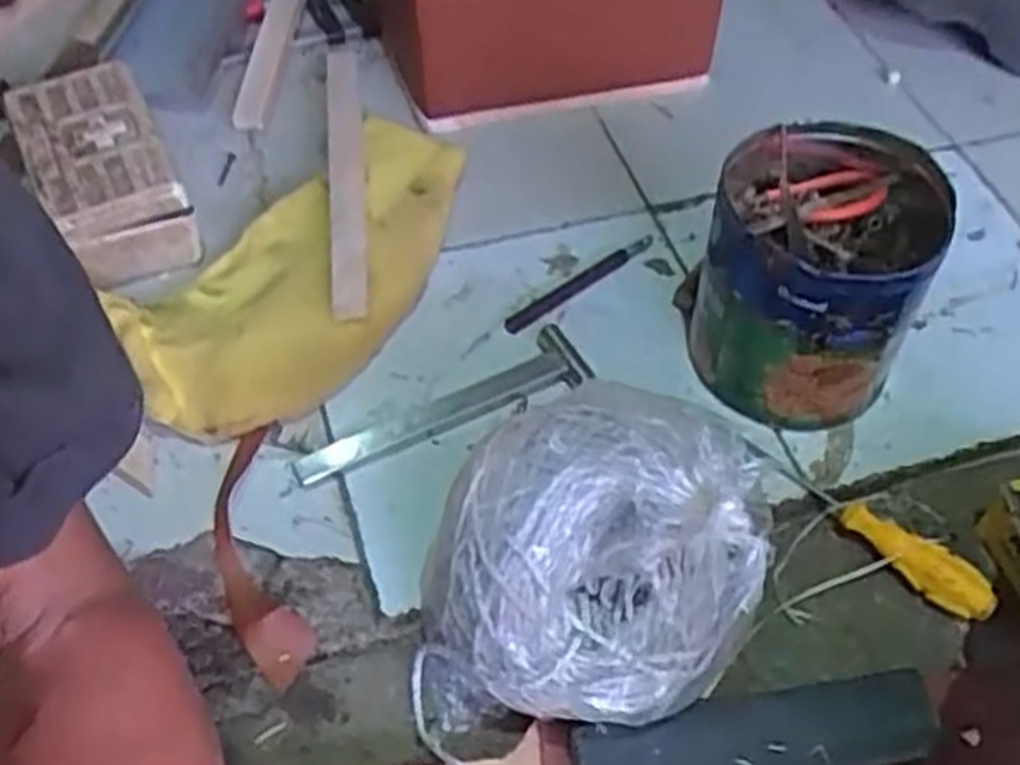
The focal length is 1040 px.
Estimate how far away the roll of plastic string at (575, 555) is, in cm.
56.5
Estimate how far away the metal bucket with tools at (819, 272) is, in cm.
74.0
